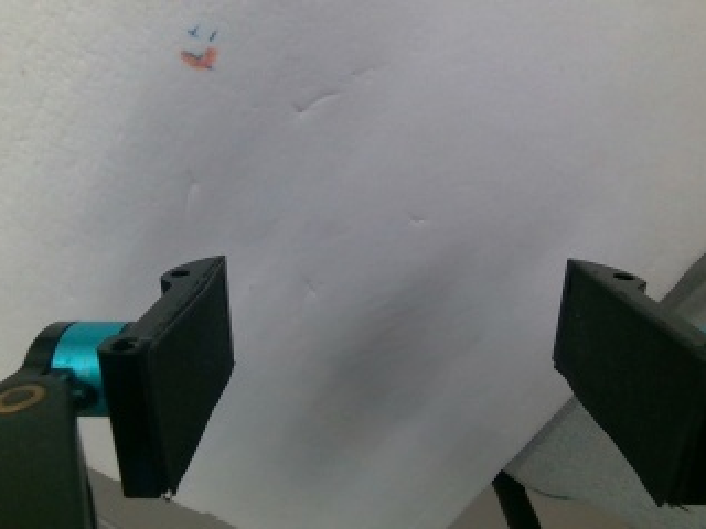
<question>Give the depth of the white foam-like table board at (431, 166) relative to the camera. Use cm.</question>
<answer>about 12.9 cm</answer>
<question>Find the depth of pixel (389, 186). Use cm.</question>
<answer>about 13.0 cm</answer>
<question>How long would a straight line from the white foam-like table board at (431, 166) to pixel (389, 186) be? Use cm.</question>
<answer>about 1.2 cm</answer>
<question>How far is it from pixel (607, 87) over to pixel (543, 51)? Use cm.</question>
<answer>about 2.0 cm</answer>
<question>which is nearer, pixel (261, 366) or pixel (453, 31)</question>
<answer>pixel (453, 31)</answer>
